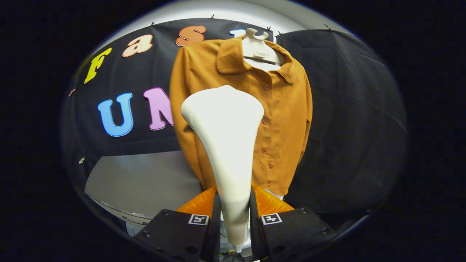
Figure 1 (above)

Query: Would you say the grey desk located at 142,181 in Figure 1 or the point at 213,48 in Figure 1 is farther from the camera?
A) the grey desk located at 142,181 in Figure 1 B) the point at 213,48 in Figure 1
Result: A
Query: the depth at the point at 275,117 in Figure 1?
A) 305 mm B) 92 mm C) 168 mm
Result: A
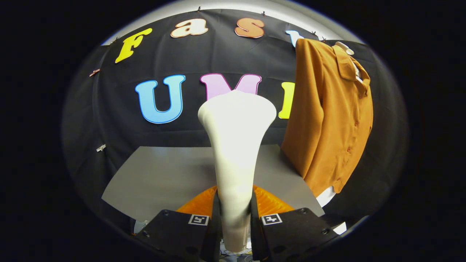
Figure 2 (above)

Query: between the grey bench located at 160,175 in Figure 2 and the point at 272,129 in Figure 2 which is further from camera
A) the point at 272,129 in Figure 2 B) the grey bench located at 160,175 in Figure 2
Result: A
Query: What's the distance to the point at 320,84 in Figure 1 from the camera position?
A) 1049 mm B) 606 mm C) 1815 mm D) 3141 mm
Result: B
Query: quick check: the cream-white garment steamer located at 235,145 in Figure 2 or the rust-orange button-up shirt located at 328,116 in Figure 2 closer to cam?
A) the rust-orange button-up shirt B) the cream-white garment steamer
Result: B
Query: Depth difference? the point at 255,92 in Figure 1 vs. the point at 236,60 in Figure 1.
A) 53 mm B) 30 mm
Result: A
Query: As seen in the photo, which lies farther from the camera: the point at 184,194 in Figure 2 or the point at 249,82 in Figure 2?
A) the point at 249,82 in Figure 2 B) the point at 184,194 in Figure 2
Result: A
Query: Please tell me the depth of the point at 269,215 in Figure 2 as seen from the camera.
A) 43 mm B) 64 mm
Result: B
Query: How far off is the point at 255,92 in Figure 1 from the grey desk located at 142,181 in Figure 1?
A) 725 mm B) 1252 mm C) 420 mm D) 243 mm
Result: C
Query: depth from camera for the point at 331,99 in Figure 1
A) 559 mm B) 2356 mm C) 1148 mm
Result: A
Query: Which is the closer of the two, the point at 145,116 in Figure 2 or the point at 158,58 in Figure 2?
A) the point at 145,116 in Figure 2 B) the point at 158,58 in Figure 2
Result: B
